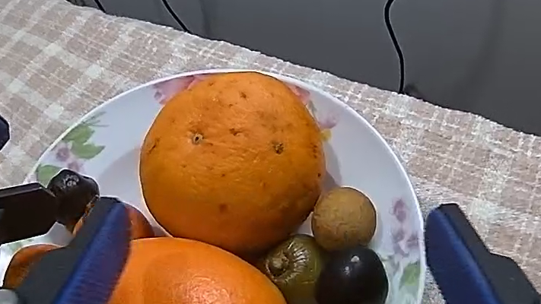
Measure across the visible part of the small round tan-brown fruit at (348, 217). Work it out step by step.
True span ~ 2.3 cm
Opposite edges: (311, 224), (375, 212)
Span in the image = sqrt((375 - 311)**2 + (224 - 212)**2) = 65 px
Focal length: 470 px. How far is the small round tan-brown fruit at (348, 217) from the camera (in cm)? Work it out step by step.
Depth = focal length * true span / span in the image = 470 * 2.3 / 65 = 16.6 cm
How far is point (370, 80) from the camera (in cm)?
46.4
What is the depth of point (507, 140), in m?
0.22
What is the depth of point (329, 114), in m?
0.20
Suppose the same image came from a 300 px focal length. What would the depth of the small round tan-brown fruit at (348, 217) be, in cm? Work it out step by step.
Depth = focal length * true span / span in the image = 300 * 2.3 / 65 = 10.6 cm
